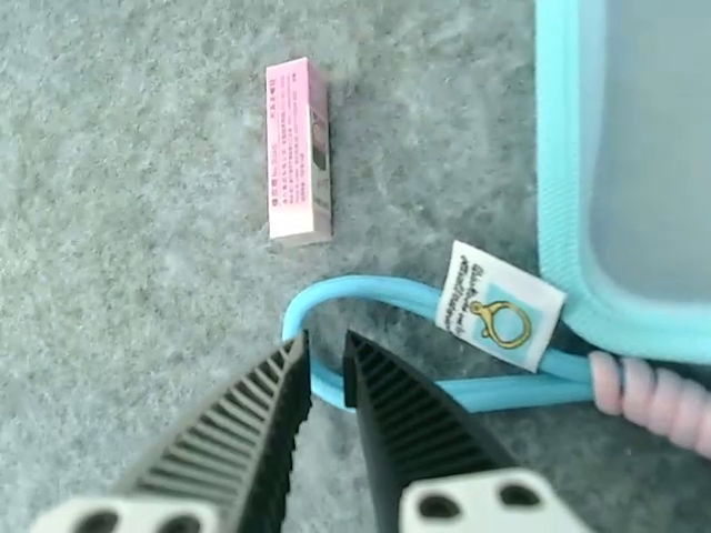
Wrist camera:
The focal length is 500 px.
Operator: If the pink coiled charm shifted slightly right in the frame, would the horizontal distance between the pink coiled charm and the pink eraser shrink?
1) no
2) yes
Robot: 1
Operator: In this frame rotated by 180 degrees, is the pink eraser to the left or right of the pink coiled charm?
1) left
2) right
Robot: 2
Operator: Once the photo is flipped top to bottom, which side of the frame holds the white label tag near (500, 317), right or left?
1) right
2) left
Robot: 1
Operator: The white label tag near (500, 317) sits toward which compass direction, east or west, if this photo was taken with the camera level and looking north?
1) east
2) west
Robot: 1
